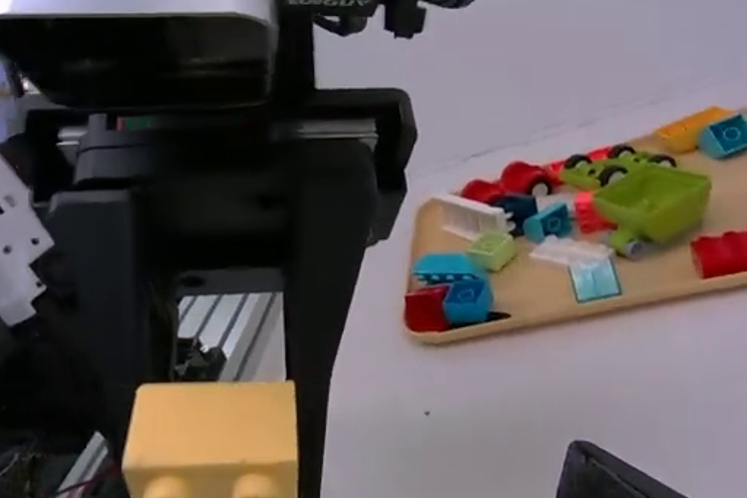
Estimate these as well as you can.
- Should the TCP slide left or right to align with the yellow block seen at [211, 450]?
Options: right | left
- left
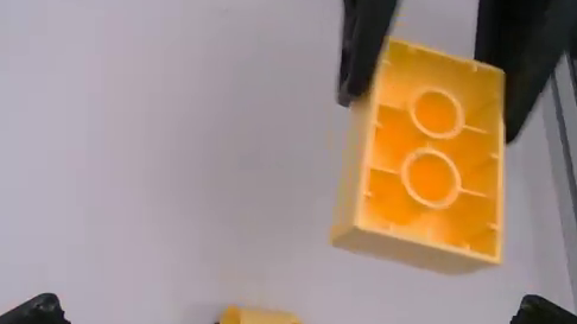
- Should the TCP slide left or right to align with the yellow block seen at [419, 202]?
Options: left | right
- right
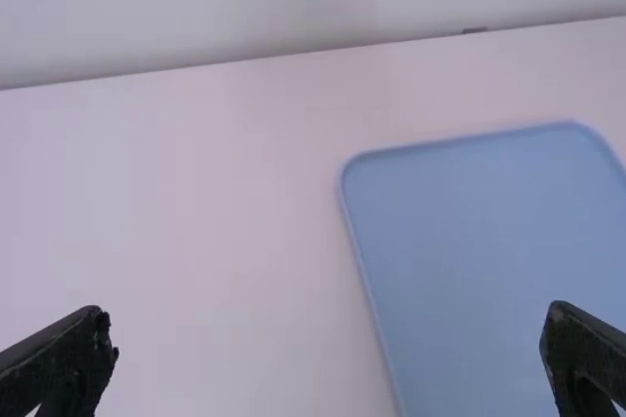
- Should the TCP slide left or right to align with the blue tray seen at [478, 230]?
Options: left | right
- right
